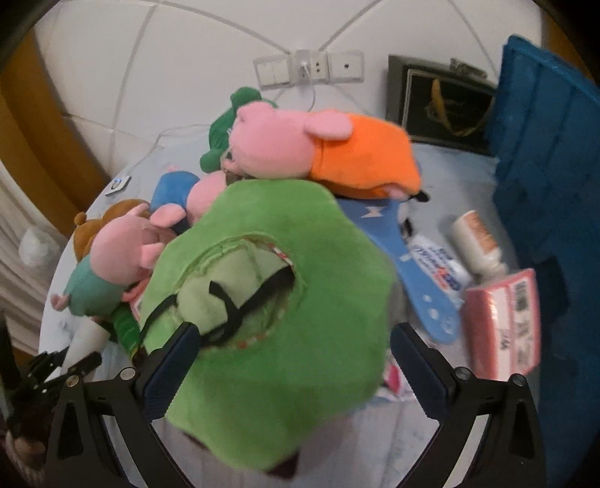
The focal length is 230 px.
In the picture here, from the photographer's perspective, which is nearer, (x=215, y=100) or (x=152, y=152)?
(x=215, y=100)

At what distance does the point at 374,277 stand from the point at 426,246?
0.524ft

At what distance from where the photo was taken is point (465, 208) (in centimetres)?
30.8

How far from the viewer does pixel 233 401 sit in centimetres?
10.8

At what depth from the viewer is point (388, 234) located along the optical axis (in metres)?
0.229

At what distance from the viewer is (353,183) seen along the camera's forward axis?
176 mm

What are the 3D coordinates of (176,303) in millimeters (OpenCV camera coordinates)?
(-89, 35, 155)

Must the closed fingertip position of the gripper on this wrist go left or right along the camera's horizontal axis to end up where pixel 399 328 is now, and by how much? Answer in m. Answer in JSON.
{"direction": "right", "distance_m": 0.047}

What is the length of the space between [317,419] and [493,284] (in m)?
0.201

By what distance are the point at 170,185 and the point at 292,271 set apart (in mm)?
255

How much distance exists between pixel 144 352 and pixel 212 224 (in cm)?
17.9

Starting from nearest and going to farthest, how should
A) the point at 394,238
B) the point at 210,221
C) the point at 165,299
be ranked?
the point at 165,299
the point at 210,221
the point at 394,238

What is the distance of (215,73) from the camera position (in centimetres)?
40.6

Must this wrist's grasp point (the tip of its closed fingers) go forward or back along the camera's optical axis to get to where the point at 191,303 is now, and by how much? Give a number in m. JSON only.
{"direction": "forward", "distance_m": 0.022}

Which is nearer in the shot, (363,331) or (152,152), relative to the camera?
(363,331)

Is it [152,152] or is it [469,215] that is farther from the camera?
[152,152]

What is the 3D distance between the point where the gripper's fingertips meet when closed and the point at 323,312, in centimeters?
1.6

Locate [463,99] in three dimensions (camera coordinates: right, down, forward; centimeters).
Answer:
(32.5, -30.4, 27.8)

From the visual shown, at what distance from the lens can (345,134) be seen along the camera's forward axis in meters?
0.166

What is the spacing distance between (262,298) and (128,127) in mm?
743

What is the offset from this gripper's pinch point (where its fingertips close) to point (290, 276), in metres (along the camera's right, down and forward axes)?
(-0.004, -0.025, 0.011)

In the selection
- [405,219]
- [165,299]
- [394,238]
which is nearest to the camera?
[165,299]

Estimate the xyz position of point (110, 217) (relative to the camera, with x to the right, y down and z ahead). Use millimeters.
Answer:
(-284, -61, 269)

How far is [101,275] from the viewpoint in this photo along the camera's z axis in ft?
0.654

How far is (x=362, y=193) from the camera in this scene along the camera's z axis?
199 millimetres

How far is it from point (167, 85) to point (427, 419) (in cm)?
81.9

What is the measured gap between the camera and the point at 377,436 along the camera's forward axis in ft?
0.587
